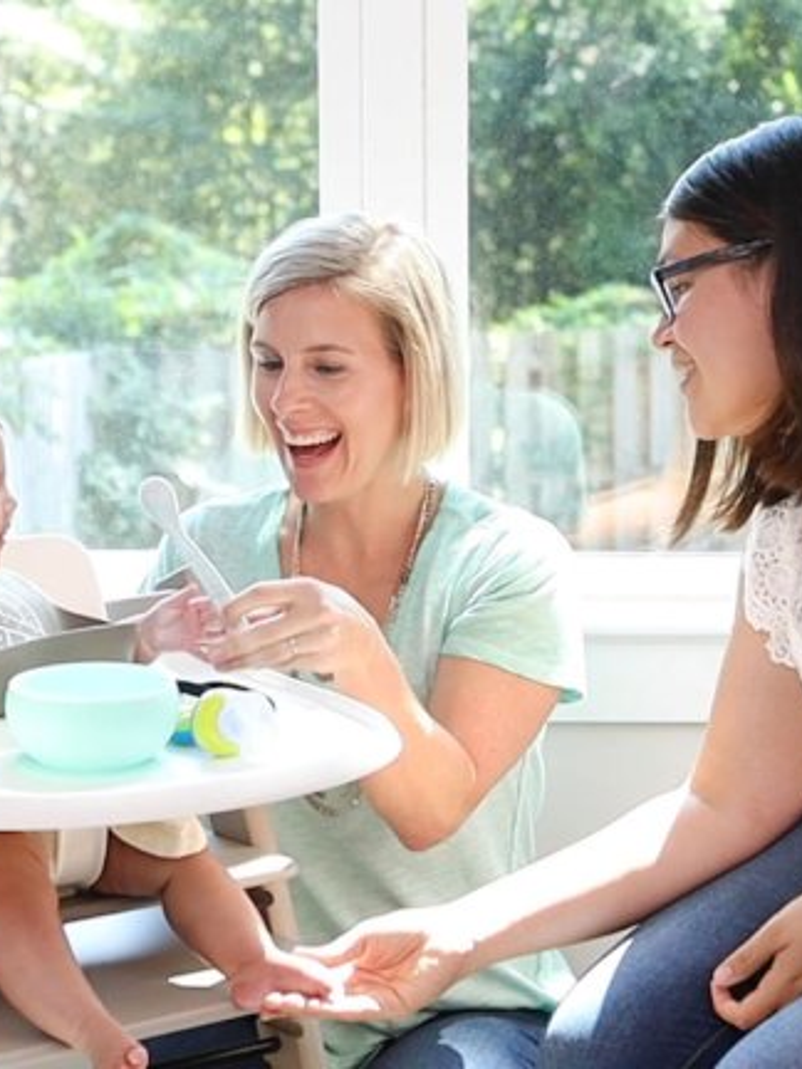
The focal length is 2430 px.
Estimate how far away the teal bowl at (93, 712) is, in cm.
153.2
